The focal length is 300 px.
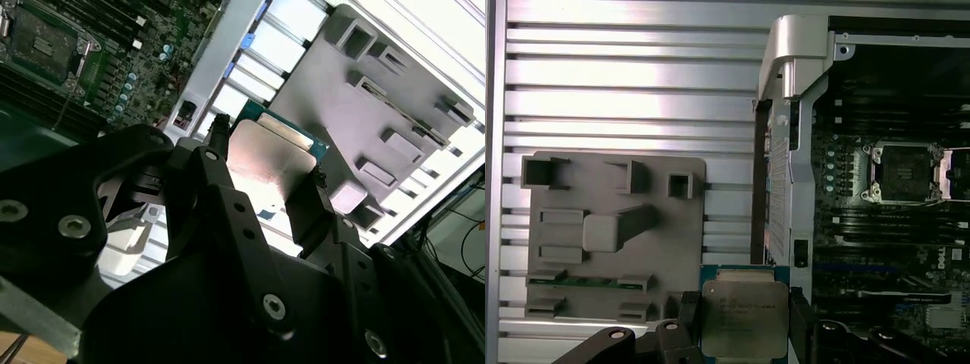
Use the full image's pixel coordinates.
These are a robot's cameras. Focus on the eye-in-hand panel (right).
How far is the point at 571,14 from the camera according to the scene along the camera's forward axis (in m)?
0.383

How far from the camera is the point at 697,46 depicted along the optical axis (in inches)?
15.01

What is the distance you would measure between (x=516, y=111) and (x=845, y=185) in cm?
42.6

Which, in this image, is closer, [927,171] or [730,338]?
[730,338]

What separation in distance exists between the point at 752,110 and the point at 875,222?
0.664 feet

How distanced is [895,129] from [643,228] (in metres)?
0.317

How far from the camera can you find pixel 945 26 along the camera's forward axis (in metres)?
0.208

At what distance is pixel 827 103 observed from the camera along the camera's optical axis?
351 millimetres

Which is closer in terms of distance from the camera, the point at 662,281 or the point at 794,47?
the point at 794,47

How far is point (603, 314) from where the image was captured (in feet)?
1.234

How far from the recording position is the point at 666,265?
1.232ft

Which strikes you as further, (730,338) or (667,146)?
(667,146)

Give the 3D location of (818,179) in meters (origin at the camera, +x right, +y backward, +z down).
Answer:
(0.111, -0.359, -0.007)

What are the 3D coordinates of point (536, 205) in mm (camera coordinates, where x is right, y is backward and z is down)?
(-240, -377, 25)

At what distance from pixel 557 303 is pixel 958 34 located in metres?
0.469

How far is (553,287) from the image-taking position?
1.227 ft

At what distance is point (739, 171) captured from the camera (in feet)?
1.250
